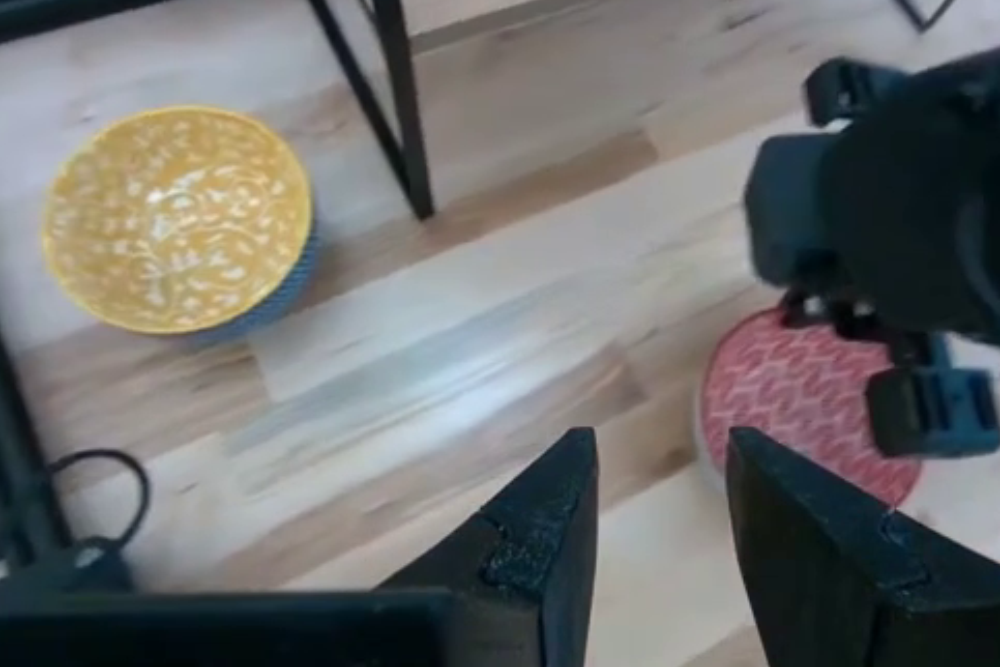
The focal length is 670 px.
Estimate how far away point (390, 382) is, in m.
0.376
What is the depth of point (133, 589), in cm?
33.0
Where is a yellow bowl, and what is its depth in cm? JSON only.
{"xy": [179, 216], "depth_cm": 36.7}
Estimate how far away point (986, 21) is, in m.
0.505
